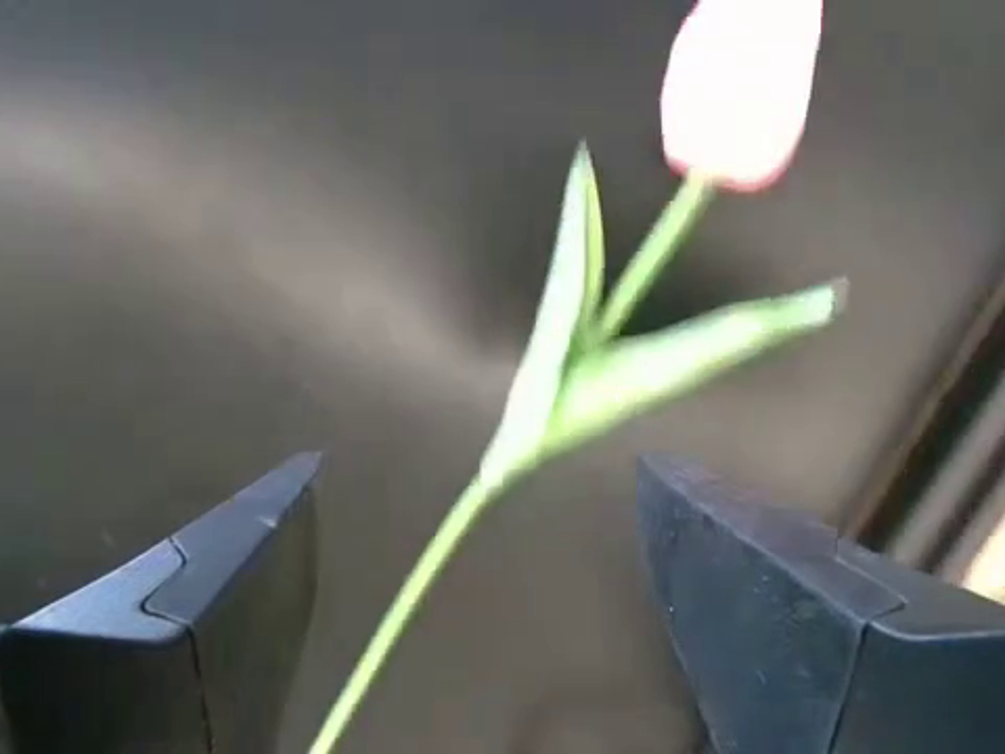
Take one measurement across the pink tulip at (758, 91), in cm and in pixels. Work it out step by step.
True size: about 3.5 cm
Endpoints: (667, 77), (809, 100)
Size in pixels = sqrt((809 - 667)^2 + (100 - 77)^2) = 144 px
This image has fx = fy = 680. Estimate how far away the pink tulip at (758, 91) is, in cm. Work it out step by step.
Depth = focal length * true size / size in pixels = 680 * 3.5 / 144 = 16.5 cm
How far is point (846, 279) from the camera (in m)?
0.187
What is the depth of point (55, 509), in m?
0.281
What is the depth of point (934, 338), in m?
0.183
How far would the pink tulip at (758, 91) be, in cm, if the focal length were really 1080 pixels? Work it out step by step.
Depth = focal length * true size / size in pixels = 1080 * 3.5 / 144 = 26.2 cm
